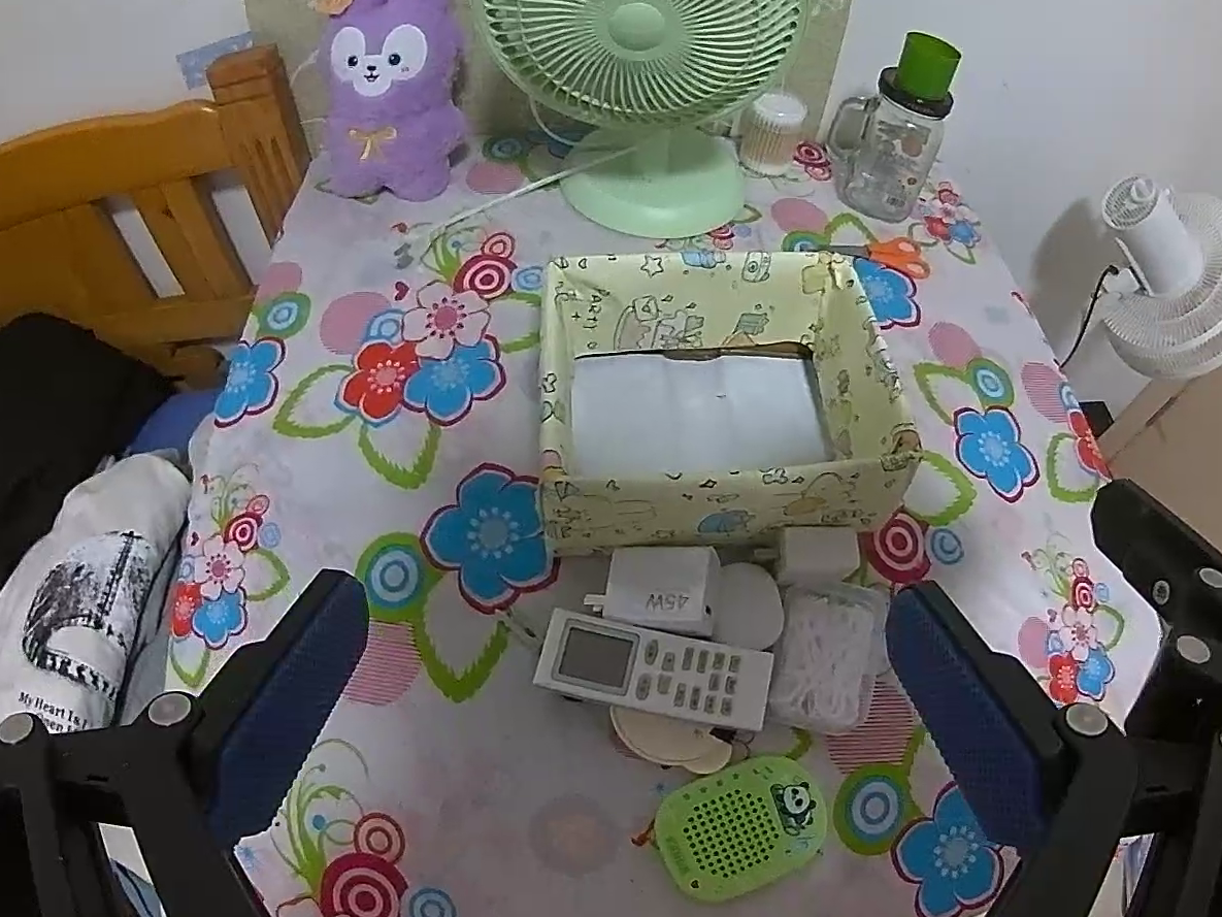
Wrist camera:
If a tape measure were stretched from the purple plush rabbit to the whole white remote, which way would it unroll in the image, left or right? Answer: right
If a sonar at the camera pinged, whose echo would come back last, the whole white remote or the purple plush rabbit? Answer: the purple plush rabbit
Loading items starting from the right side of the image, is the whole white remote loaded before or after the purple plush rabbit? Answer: before
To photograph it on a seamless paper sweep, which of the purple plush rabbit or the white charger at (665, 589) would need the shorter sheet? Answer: the white charger
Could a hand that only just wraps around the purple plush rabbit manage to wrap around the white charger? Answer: yes
